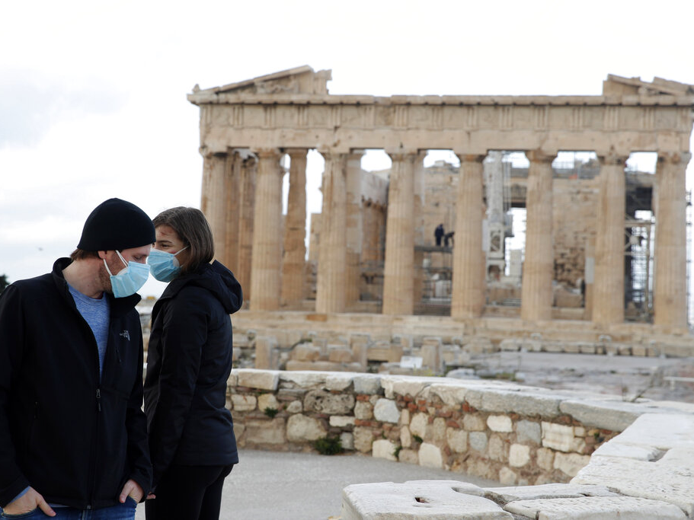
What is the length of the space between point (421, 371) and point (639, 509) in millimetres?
12407

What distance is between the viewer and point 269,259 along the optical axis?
32.1m

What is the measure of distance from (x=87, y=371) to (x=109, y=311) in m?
0.33

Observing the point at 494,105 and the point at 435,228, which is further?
the point at 435,228

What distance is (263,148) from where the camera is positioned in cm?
3227

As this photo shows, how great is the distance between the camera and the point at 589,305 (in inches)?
1307

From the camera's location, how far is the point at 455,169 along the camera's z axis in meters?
47.5

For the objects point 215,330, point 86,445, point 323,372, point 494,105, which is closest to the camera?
point 86,445

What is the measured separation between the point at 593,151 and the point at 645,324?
6601 millimetres

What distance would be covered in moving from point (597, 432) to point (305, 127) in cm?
2599

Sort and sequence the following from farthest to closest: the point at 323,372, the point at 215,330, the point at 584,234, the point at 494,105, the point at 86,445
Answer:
the point at 584,234 → the point at 494,105 → the point at 323,372 → the point at 215,330 → the point at 86,445

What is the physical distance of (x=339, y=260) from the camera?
31843mm

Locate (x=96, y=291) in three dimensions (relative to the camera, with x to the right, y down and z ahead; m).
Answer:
(-1.09, 0.14, 3.61)

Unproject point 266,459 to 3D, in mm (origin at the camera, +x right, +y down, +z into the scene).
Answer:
(-787, 1944, 8131)

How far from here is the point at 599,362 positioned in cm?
2436

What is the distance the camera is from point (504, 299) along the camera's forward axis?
1520 inches

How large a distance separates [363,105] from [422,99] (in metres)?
2.24

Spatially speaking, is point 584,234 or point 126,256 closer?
point 126,256

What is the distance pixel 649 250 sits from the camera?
123 ft

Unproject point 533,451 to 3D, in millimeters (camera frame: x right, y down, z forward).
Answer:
(1679, 1727, 7516)

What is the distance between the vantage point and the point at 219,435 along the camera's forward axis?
4.05 metres

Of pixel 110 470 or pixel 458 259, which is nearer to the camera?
pixel 110 470

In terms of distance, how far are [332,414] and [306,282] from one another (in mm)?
30191
